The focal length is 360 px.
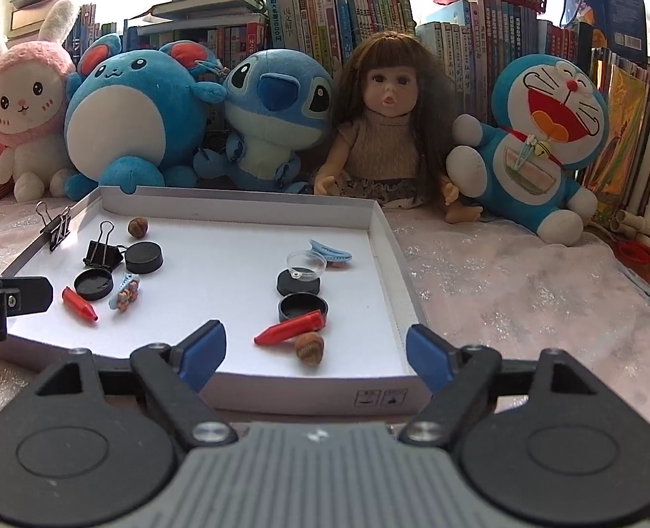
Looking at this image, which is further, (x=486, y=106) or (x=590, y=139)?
(x=486, y=106)

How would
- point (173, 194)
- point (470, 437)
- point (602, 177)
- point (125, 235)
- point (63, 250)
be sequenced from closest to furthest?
point (470, 437) < point (63, 250) < point (125, 235) < point (173, 194) < point (602, 177)

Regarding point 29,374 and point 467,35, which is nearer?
point 29,374

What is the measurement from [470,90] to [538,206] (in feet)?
0.678

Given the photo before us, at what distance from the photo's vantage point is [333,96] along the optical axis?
404mm

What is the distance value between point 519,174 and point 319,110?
0.837 ft

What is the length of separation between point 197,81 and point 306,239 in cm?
25.2

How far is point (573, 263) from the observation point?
0.339 meters

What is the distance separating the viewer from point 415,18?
19.95 inches

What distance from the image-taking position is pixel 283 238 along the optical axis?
347mm

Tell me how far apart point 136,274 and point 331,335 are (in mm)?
152

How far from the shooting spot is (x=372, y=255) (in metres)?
0.334

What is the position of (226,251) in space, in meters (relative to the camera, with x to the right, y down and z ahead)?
(-0.087, -0.010, 0.319)

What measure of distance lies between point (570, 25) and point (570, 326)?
0.520 m

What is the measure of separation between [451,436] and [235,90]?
41.9cm

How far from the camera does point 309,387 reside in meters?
0.171

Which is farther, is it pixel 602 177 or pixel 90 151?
pixel 602 177

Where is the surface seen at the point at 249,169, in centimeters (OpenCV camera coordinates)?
(-8.9, -11.1, 41.7)

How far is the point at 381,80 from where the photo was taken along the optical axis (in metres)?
0.377

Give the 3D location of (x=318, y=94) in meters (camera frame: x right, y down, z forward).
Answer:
(-0.007, -0.192, 0.387)

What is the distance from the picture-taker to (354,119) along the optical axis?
1.361 feet

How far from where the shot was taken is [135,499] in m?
0.039

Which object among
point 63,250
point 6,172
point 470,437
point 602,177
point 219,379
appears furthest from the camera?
point 602,177
